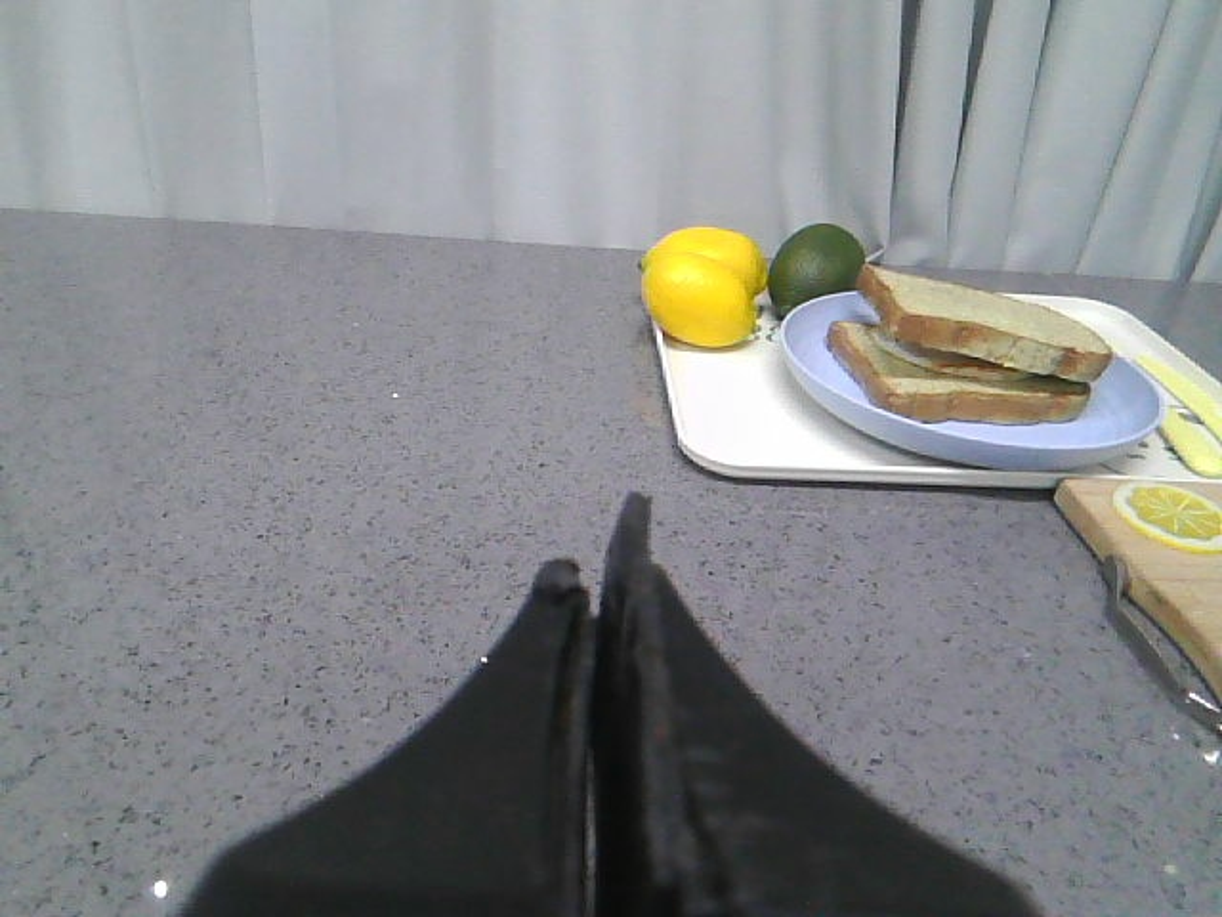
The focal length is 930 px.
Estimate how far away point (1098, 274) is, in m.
0.852
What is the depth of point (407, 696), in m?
0.361
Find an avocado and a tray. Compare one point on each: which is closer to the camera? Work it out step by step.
Avocado: pixel (814, 264), depth ~ 66.6 cm
Tray: pixel (736, 413), depth ~ 57.3 cm
Depths: 57.3 < 66.6
Answer: tray
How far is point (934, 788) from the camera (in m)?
0.342
